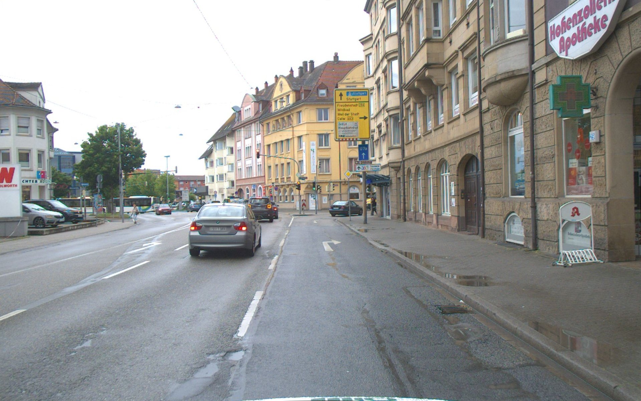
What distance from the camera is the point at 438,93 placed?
24.2 metres

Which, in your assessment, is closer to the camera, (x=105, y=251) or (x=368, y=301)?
(x=368, y=301)

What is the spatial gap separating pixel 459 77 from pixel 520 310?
571 inches

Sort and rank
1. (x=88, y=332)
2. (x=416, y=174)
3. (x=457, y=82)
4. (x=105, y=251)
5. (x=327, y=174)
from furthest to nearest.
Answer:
(x=327, y=174)
(x=416, y=174)
(x=457, y=82)
(x=105, y=251)
(x=88, y=332)

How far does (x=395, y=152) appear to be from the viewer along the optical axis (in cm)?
3290

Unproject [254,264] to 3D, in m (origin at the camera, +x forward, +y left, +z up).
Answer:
(12.92, 1.72, -1.53)

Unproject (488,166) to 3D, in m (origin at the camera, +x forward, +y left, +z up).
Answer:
(17.45, -5.26, 0.94)

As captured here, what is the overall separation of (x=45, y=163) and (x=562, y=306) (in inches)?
2410

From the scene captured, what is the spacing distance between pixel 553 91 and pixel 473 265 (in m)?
3.82

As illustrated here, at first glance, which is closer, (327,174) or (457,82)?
(457,82)

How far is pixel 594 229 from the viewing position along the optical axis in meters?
11.0

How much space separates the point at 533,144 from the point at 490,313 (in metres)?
7.60

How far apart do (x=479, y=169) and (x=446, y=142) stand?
3279 millimetres

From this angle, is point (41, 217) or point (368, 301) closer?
point (368, 301)

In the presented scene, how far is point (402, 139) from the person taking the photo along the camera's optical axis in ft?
105

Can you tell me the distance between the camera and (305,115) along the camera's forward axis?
72364mm

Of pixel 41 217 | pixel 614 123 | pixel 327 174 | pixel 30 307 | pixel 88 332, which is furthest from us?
pixel 327 174

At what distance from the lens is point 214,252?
14.3 m

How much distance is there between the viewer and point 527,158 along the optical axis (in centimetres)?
1435

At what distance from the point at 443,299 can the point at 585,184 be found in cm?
559

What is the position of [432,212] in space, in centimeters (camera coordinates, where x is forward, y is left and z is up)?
(2614, -517, -69)

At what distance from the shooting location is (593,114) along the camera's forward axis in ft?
36.0

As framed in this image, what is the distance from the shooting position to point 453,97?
71.8 ft
